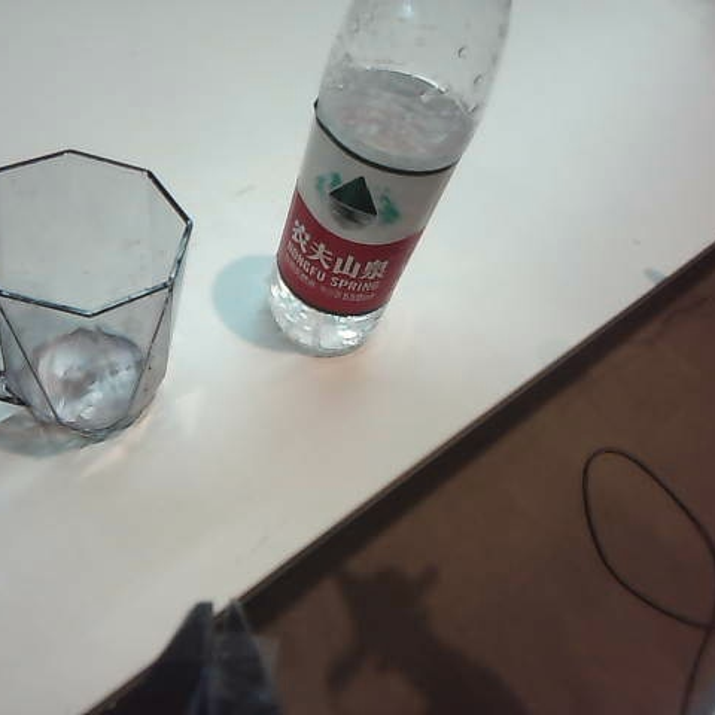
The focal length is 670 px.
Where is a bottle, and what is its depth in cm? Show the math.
Pixel: (359, 225)
Endpoints: (308, 141), (445, 187)
Span in the image = sqrt((445 - 308)^2 + (187 - 141)^2) = 145 px
True span ≈ 5.6 cm
Depth = focal length * true span / span in the image = 670 * 5.6 / 145 = 25.9 cm
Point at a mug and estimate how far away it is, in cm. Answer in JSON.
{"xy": [69, 291], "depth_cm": 30.0}
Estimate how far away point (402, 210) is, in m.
0.27
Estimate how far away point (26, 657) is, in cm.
25.4
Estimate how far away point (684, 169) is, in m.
0.54
